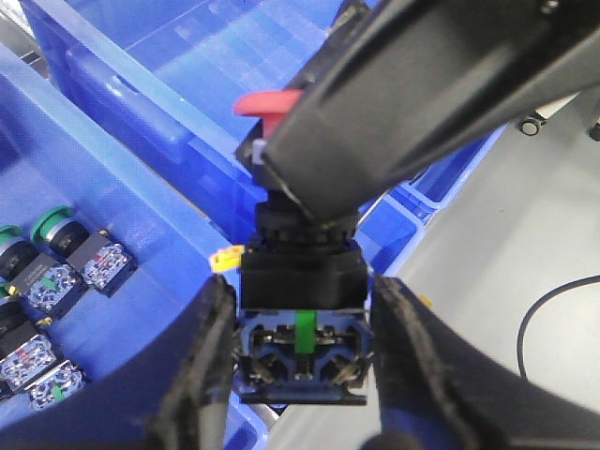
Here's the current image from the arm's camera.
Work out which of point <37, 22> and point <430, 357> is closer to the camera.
Point <430, 357>.
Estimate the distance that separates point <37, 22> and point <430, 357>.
Roughly 38.2 cm.
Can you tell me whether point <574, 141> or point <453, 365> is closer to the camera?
Point <453, 365>.
